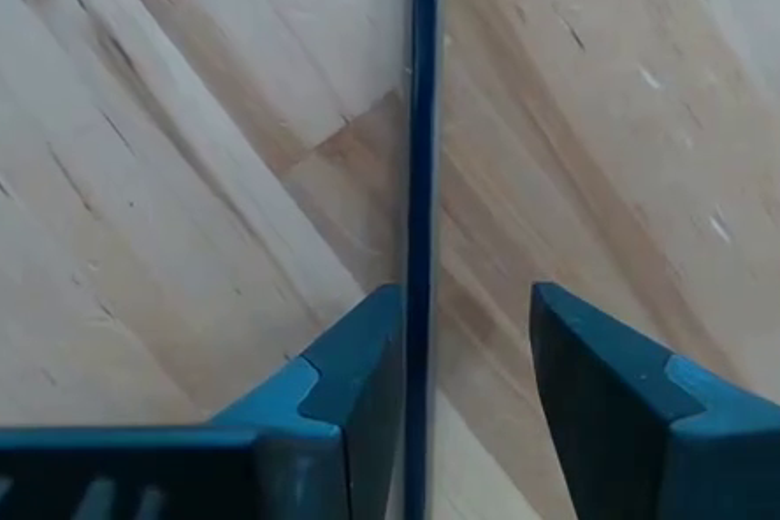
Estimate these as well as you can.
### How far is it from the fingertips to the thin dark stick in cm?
3.6 cm

